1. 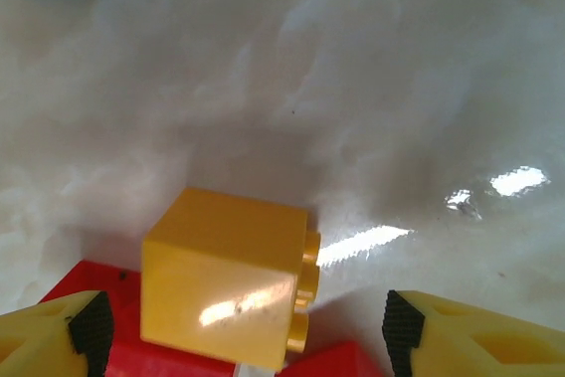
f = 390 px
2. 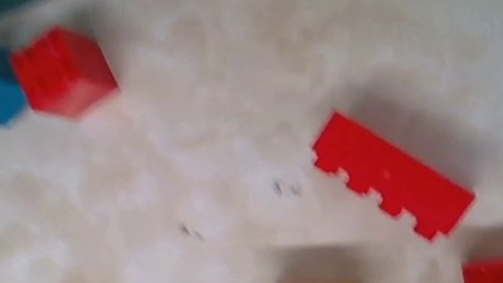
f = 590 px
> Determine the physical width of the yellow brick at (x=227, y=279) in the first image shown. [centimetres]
Approx. 4.4 cm
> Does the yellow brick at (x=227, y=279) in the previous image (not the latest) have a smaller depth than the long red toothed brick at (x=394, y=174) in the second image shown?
Yes
